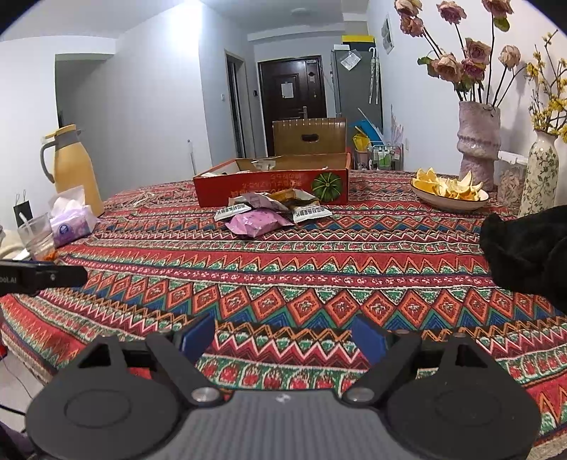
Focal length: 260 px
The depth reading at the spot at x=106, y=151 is 10 ft.
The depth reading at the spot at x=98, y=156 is 10 ft.
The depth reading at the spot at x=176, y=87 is 8 ft.
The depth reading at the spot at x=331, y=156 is 2 ft.
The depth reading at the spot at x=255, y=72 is 13 ft.
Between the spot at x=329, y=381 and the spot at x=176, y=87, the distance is 11 ft.
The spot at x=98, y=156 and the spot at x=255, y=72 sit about 10 ft from each other.
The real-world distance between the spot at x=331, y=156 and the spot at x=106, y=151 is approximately 12 ft.
